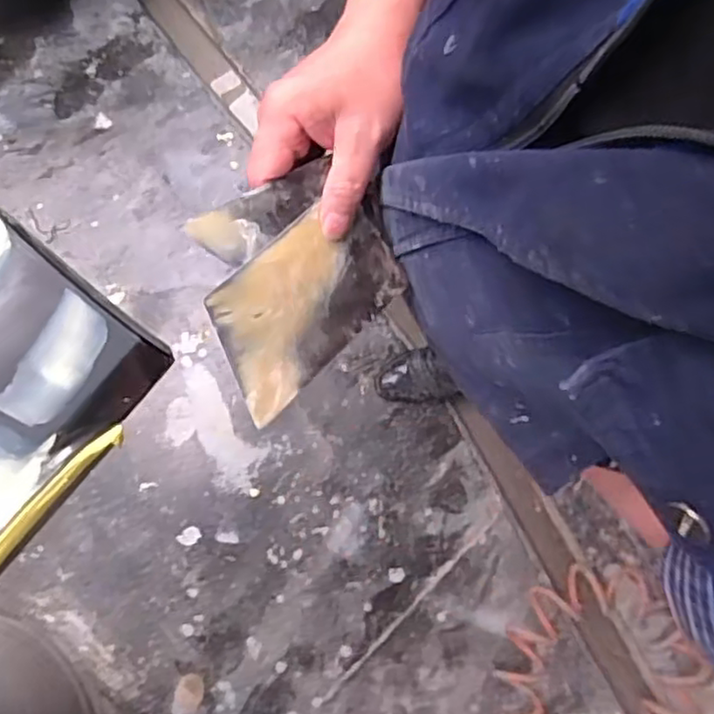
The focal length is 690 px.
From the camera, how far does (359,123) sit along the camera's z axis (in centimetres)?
34.1

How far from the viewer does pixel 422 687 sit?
1312 mm

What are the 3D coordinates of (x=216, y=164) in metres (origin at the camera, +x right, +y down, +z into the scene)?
(-0.306, -0.417, 1.421)

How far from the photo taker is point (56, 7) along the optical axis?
4.547ft

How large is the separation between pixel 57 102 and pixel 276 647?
3.837 feet

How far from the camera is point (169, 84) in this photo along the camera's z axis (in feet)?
4.580

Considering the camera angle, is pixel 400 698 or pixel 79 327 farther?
pixel 400 698

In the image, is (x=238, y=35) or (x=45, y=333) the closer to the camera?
(x=45, y=333)

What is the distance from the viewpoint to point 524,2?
22.7cm

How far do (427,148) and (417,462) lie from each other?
1.068 meters

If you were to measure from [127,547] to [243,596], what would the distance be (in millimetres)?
238

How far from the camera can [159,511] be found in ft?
4.363

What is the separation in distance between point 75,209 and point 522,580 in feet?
3.691

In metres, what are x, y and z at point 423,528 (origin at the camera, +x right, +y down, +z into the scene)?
(0.117, 0.307, 1.330)

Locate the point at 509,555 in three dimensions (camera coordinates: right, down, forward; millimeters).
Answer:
(267, 347, 1320)

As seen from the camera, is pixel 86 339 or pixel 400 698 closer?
pixel 86 339

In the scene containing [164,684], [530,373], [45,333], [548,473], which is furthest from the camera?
[164,684]

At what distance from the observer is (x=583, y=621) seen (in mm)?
1309

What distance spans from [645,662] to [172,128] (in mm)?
1330

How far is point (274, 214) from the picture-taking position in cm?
34.9

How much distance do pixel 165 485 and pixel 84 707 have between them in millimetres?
411

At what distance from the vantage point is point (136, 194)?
1.375m

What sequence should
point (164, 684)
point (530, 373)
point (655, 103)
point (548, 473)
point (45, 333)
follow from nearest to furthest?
point (655, 103) < point (530, 373) < point (45, 333) < point (548, 473) < point (164, 684)
